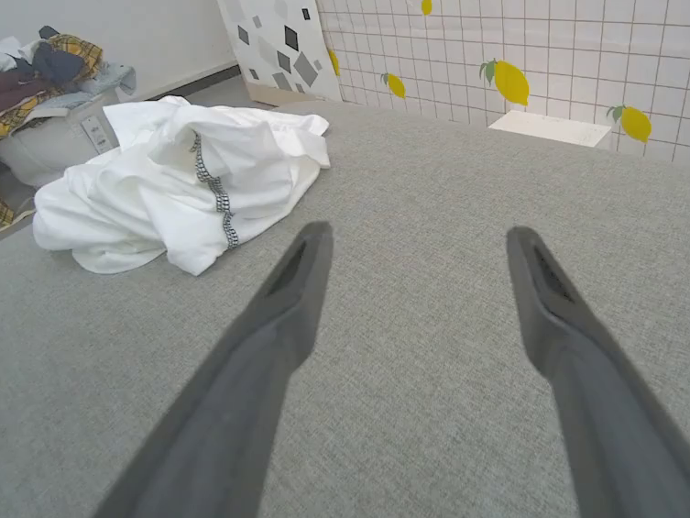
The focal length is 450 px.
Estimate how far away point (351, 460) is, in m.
0.18
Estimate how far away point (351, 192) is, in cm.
35.4
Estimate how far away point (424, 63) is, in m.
1.09
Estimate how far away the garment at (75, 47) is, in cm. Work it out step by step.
Real size ≈ 13.1 cm
Endpoints: (64, 33), (95, 73)
Size in pixels = √((95 − 64)² + (73 − 33)²) = 51 px
Distance = focal length × real size / size in pixels = 450 × 13.1 / 51 = 115.6 cm
